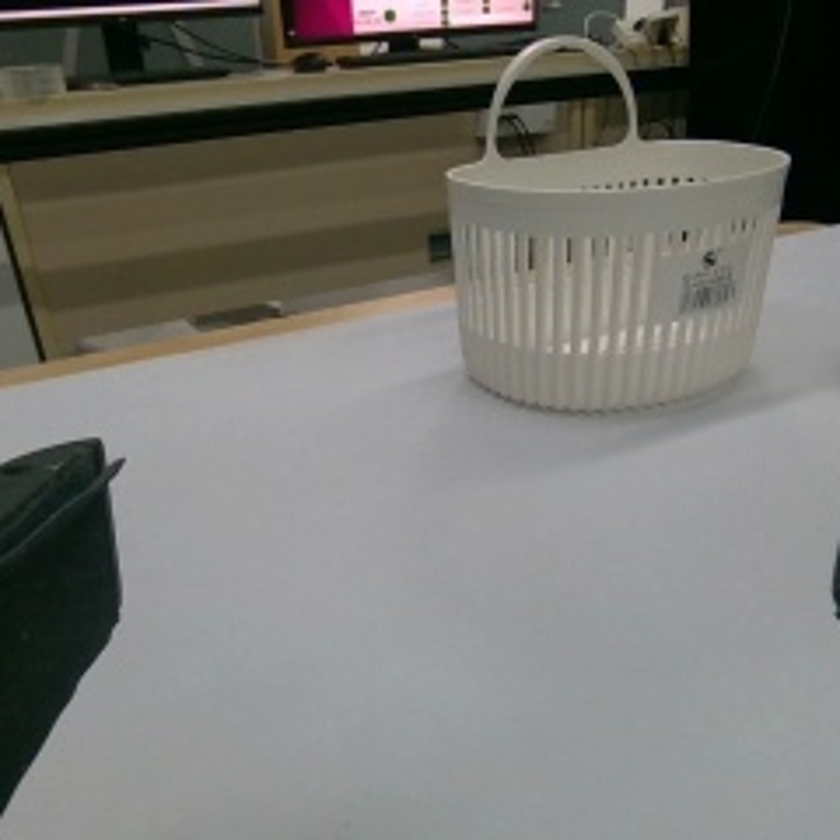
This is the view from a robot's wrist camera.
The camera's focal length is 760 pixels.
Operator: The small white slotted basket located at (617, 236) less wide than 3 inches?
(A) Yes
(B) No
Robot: (B) No
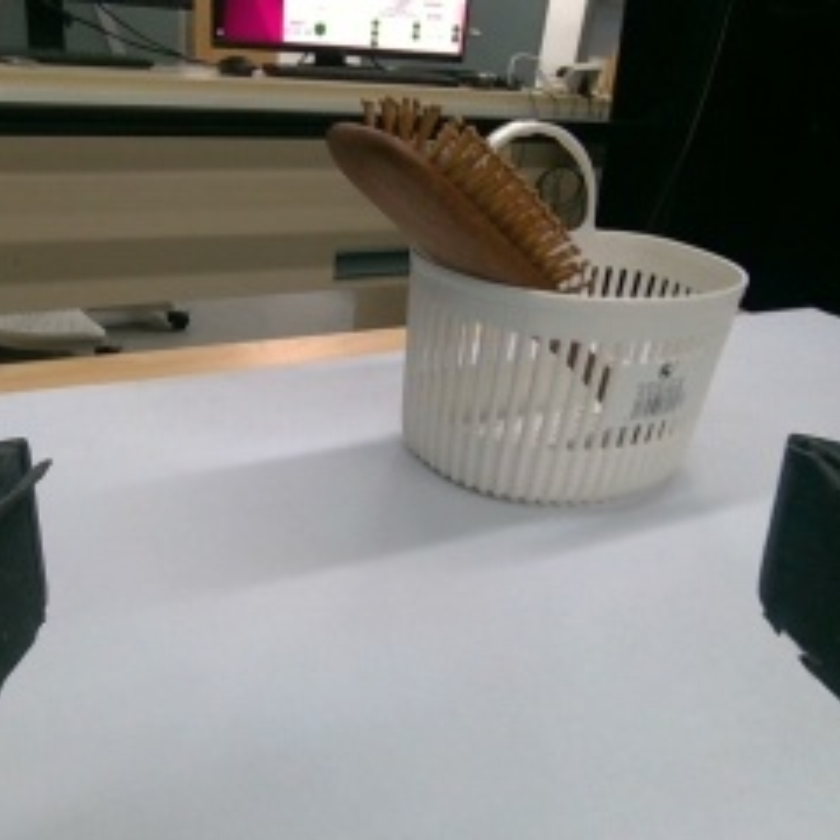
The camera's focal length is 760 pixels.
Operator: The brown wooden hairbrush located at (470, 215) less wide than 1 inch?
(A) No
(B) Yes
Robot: (A) No
